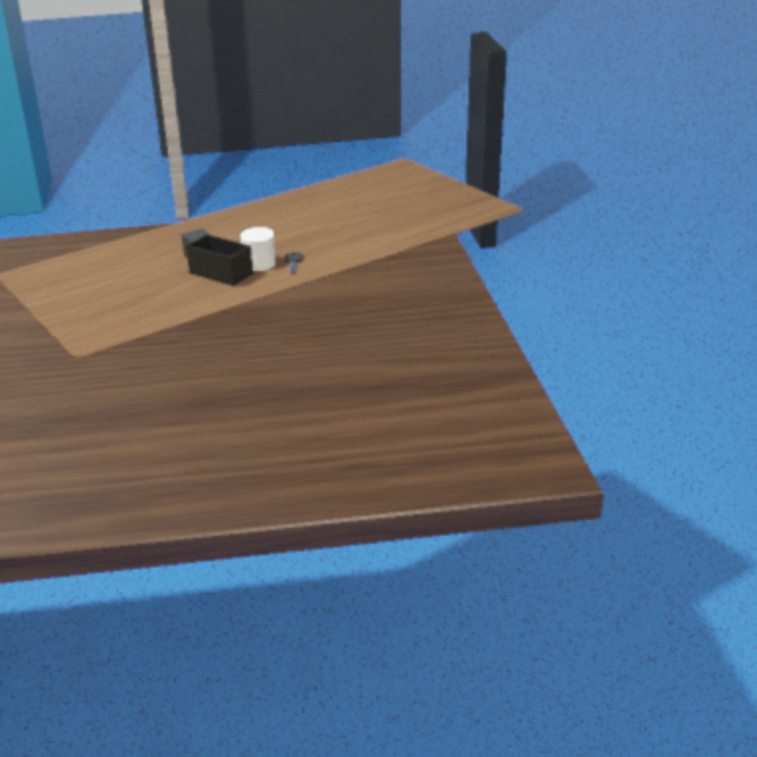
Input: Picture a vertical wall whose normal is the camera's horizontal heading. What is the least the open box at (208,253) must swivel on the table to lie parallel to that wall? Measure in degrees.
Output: 33°.
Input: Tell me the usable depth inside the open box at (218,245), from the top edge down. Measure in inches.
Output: 1.3 in.
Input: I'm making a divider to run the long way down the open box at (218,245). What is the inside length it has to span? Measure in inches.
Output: 2.4 in.
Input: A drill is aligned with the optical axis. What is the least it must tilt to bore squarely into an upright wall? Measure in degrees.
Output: 31°.
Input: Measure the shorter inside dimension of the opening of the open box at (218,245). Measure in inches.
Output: 1.3 in.
